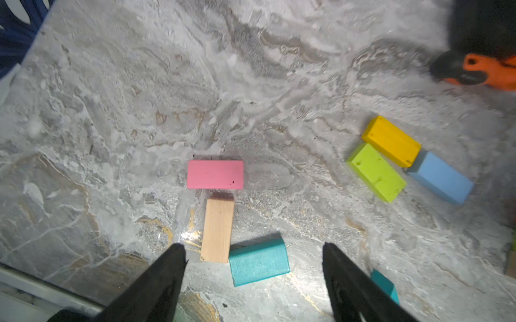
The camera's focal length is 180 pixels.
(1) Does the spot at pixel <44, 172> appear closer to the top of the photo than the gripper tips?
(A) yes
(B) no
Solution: (A)
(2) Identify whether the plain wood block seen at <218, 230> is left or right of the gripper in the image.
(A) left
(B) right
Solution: (A)
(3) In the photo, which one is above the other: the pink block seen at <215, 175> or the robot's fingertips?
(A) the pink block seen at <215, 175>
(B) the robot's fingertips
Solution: (A)
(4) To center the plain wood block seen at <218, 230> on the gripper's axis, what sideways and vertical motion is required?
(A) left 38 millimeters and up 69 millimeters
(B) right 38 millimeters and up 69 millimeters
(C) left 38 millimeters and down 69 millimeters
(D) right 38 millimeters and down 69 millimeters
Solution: (C)
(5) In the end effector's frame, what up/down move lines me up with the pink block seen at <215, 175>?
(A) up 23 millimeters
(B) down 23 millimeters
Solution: (B)
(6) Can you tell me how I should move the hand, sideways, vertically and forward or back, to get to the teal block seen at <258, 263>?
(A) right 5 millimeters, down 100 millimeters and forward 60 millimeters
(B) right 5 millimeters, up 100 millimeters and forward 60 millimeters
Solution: (A)
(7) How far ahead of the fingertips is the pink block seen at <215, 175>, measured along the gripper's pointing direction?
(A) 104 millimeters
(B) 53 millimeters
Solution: (A)
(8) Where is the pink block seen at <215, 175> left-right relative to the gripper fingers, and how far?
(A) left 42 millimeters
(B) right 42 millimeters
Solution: (A)
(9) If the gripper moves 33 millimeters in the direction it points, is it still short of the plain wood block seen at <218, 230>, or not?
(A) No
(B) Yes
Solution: (B)
